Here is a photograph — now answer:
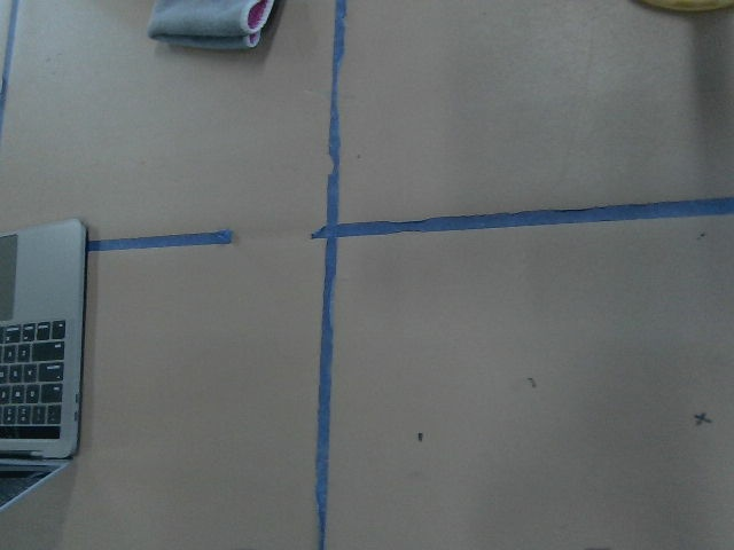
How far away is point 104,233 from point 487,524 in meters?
0.403

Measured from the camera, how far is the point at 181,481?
0.416 meters

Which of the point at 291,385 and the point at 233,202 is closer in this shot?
the point at 291,385

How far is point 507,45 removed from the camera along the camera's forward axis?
14.86 inches

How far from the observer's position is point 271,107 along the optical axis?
44.3 centimetres

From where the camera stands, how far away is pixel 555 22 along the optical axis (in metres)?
0.368

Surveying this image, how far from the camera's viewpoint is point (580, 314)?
33.2 cm

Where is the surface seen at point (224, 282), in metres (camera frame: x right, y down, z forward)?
(-0.117, 0.008, 0.432)

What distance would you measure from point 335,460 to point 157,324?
0.633ft

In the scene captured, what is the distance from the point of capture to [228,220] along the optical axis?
44.0cm

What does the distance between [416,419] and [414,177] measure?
0.172m

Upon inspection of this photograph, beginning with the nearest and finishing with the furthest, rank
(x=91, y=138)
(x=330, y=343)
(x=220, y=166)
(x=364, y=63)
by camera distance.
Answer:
1. (x=330, y=343)
2. (x=364, y=63)
3. (x=220, y=166)
4. (x=91, y=138)

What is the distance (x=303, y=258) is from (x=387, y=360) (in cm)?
10.3

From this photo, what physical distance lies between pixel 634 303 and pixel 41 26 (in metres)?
0.638

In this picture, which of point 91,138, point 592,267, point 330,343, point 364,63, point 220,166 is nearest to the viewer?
point 592,267

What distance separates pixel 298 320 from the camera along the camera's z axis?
402 millimetres

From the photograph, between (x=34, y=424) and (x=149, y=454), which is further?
(x=34, y=424)

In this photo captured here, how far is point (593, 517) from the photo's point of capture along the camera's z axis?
312 millimetres

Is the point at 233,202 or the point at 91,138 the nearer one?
the point at 233,202

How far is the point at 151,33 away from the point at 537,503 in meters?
0.494

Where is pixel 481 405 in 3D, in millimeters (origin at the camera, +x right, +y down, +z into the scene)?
(73, 86, 345)

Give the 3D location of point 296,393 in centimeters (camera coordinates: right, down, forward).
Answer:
(-5.3, 8.9, 39.3)

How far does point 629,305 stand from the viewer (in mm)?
324
